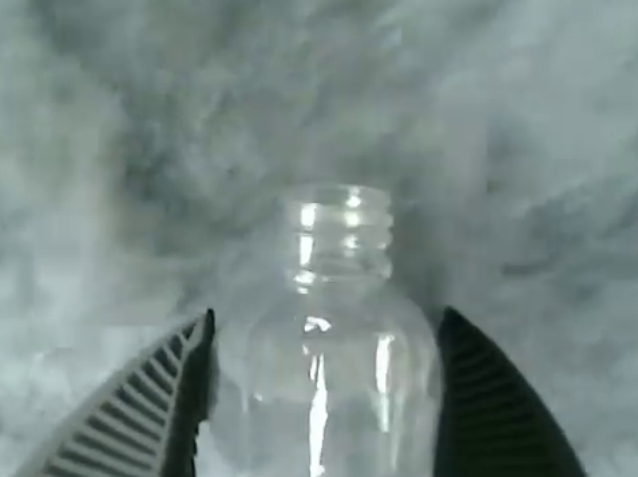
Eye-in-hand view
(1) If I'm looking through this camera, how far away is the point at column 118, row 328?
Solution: Roughly 12.8cm.
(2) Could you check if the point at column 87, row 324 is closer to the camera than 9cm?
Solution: No.
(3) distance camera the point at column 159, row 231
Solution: Roughly 12.1cm.
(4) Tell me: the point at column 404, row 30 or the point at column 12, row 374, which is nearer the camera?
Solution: The point at column 404, row 30.
